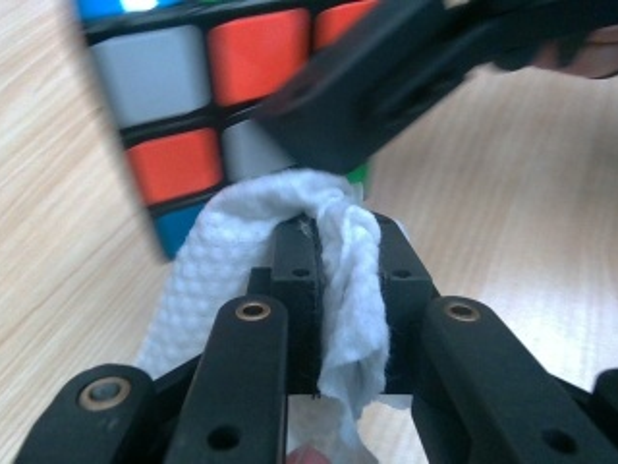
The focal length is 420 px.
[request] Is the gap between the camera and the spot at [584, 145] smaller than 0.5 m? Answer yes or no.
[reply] yes
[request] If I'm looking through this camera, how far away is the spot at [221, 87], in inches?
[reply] ~2.7 in
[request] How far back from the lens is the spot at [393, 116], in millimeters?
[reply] ~83 mm
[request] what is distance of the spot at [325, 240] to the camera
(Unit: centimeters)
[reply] ~9.4 cm
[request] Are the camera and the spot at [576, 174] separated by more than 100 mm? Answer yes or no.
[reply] yes
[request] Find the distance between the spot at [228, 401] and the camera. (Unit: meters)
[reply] ~0.053 m
